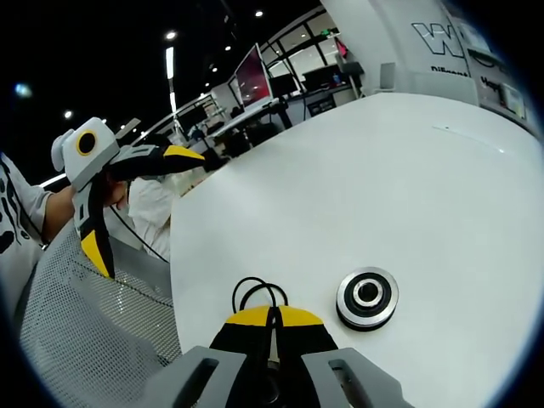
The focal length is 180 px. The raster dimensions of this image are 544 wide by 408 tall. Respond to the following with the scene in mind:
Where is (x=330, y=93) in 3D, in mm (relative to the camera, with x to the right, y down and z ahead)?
(683, -1512, 1725)

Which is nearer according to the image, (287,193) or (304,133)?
(287,193)

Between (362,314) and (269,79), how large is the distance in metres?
0.653

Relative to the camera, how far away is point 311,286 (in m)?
0.137

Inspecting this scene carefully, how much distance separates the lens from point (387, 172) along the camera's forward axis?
20.0cm

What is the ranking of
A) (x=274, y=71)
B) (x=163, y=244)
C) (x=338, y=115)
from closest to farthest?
1. (x=338, y=115)
2. (x=163, y=244)
3. (x=274, y=71)

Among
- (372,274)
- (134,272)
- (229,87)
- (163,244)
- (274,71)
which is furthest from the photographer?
(229,87)

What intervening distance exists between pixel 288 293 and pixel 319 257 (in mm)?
42

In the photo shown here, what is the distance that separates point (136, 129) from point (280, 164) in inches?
221.35

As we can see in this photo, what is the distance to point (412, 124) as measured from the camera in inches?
11.08

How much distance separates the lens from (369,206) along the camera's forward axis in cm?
17.2

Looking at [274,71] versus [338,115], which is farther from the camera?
[274,71]

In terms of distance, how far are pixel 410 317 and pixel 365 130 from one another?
387mm

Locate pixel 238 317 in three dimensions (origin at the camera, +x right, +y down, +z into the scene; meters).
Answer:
(-0.019, 0.053, 0.084)

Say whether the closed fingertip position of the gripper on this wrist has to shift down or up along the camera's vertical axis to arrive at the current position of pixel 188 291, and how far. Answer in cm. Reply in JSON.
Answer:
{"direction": "down", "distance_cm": 2.7}

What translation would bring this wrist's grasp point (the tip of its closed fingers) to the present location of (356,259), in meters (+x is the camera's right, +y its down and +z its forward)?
(0.065, -0.026, 0.011)

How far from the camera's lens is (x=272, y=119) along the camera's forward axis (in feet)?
6.776

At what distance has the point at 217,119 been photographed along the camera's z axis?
3884mm

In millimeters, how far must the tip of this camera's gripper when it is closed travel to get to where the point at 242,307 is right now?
41

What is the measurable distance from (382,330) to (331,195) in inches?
6.49

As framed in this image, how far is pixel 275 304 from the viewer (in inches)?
5.29

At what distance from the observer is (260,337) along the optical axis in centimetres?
6.8

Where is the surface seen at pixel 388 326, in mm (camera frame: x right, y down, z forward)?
(76, 73, 85)

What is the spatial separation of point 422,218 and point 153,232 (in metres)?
0.868

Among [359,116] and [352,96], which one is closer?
[359,116]

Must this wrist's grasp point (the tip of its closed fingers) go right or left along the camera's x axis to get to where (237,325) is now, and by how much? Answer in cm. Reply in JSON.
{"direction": "left", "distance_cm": 2.2}

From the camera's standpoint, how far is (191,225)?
1.021 ft
